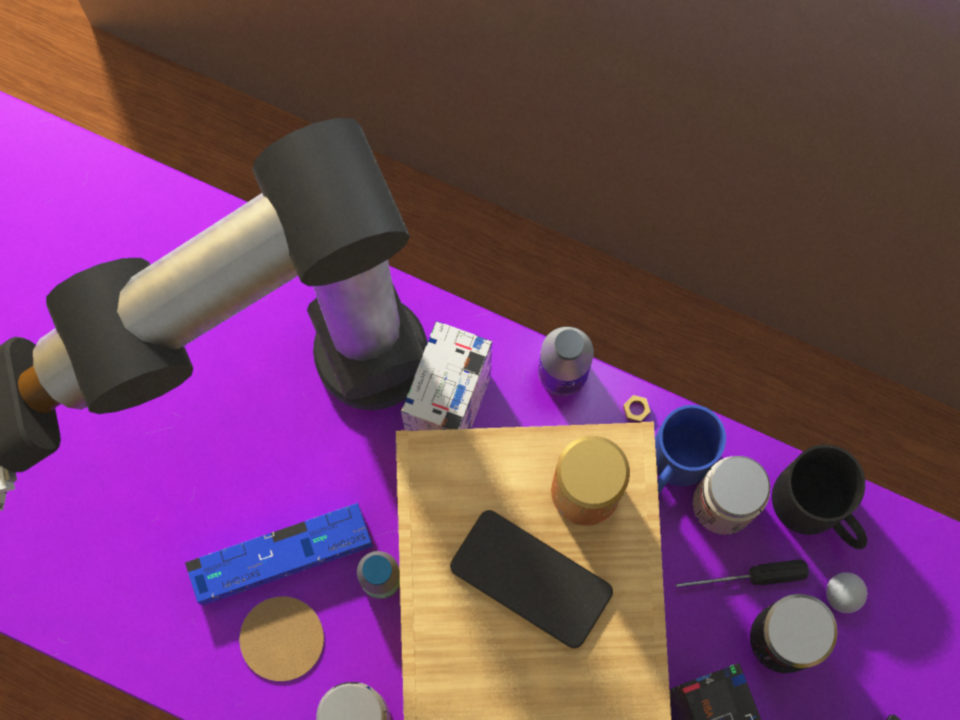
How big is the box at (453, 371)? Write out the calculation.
True span ≈ 10.4 cm
Edges: (432, 429), (468, 333)
Apparent span = √((468 − 432)² + (429 − 333)²) = 103 px
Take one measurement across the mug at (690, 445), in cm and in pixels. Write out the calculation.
True span ≈ 8.6 cm
Edges: (688, 405), (692, 484)
Apparent span = √((692 − 688)² + (484 − 405)²) = 79 px
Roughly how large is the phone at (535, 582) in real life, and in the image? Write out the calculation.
True span ≈ 14.4 cm
Edges: (466, 538), (596, 620)
Apparent span = √((596 − 466)² + (620 − 538)²) = 154 px
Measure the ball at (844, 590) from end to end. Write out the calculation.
True span ≈ 4.1 cm
Edges: (832, 578), (860, 606)
Apparent span = √((860 − 832)² + (606 − 578)²) = 40 px
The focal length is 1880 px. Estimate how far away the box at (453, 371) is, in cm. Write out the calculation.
Distance from the camera = focal length × true span ÷ apparent span = 1880 × 10.4 ÷ 103 = 189.8 cm
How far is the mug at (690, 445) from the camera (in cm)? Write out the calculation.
Distance from the camera = focal length × true span ÷ apparent span = 1880 × 8.6 ÷ 79 = 204.7 cm
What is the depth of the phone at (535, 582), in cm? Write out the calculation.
Distance from the camera = focal length × true span ÷ apparent span = 1880 × 14.4 ÷ 154 = 175.8 cm
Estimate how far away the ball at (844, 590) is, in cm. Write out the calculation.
Distance from the camera = focal length × true span ÷ apparent span = 1880 × 4.1 ÷ 40 = 192.7 cm
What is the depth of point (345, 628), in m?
1.999
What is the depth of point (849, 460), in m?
1.940
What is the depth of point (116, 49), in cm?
296.4
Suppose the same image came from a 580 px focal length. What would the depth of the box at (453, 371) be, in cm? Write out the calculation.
Distance from the camera = focal length × true span ÷ apparent span = 580 × 10.4 ÷ 103 = 58.6 cm
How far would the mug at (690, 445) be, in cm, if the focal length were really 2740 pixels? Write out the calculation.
Distance from the camera = focal length × true span ÷ apparent span = 2740 × 8.6 ÷ 79 = 298.3 cm
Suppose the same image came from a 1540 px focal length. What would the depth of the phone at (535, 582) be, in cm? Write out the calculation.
Distance from the camera = focal length × true span ÷ apparent span = 1540 × 14.4 ÷ 154 = 144.0 cm
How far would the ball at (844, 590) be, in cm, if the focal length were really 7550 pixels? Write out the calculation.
Distance from the camera = focal length × true span ÷ apparent span = 7550 × 4.1 ÷ 40 = 773.9 cm
